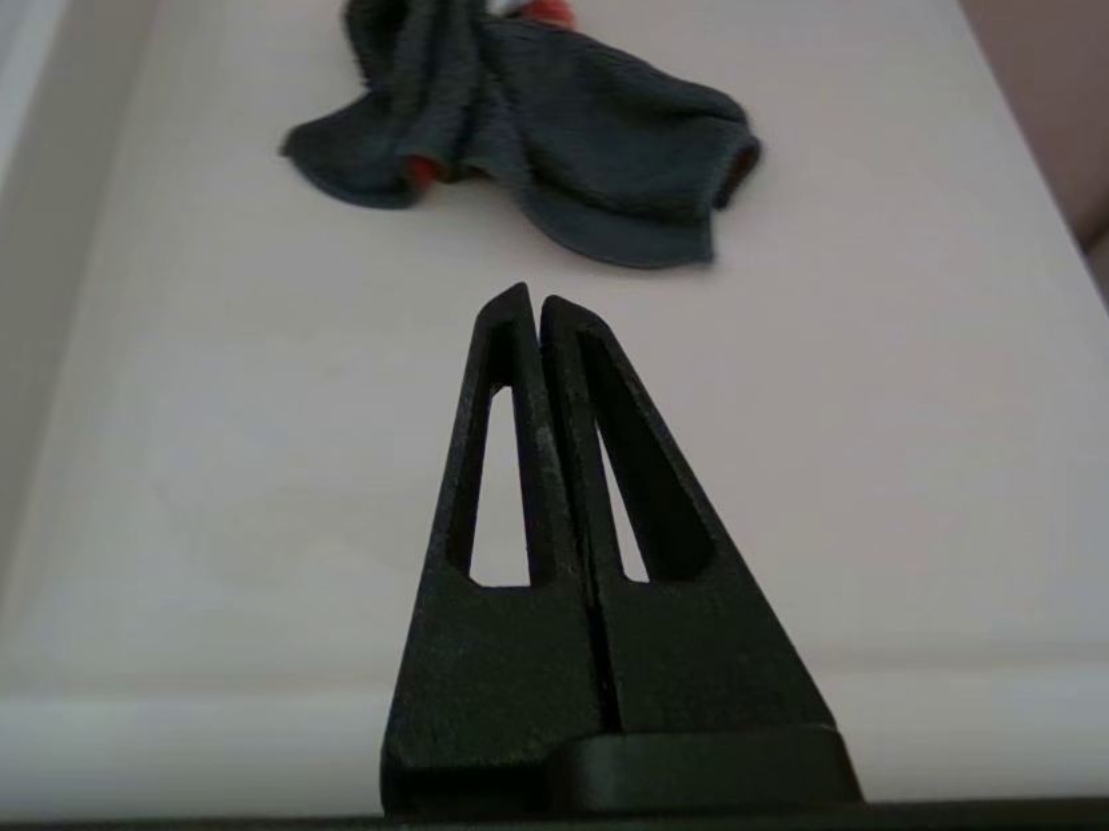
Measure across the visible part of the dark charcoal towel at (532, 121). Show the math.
True size: about 16.2 cm
Edge pixels: (348, 35), (717, 207)
Apparent size = sqrt((717 - 348)^2 + (207 - 35)^2) = 407 px
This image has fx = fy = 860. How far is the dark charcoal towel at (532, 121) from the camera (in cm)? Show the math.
Depth = focal length * true size / apparent size = 860 * 16.2 / 407 = 34.2 cm
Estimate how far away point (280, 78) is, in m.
0.372
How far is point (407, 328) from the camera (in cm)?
30.8
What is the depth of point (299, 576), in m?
0.264
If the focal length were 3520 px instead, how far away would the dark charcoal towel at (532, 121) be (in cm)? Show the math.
Depth = focal length * true size / apparent size = 3520 * 16.2 / 407 = 140.1 cm
